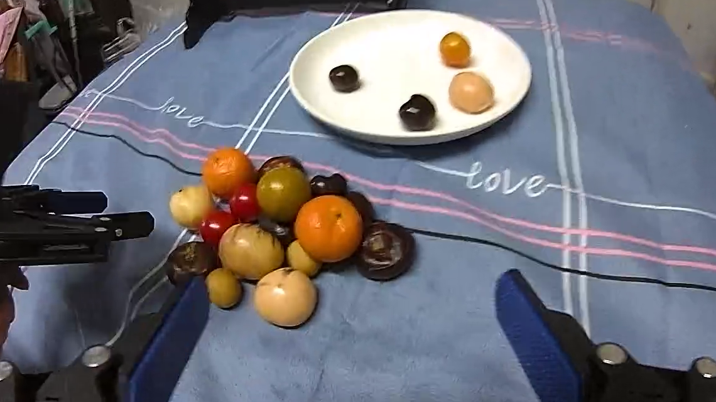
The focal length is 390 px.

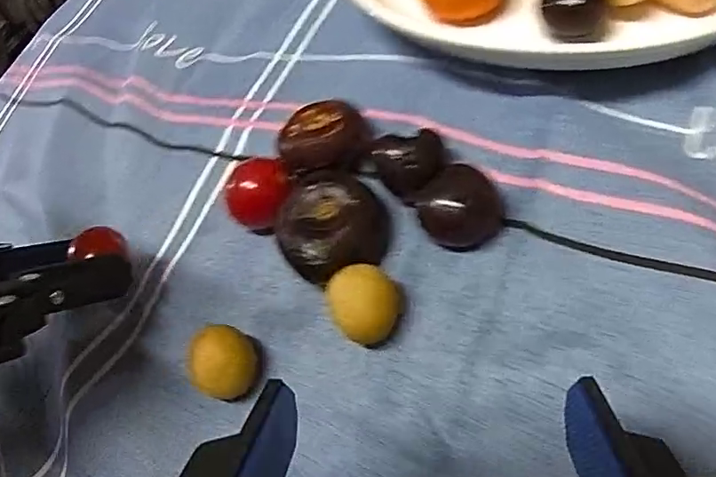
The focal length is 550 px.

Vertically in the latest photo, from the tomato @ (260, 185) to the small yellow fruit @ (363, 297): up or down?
down
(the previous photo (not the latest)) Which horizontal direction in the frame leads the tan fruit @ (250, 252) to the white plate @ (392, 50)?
right
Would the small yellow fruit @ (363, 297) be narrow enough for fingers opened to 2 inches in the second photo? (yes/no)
Yes.
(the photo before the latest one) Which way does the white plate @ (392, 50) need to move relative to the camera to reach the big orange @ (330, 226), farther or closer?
closer
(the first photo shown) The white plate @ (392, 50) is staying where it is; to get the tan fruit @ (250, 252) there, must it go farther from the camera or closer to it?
farther
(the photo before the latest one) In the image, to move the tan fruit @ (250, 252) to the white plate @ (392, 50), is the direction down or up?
up
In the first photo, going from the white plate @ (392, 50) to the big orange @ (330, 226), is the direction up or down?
down
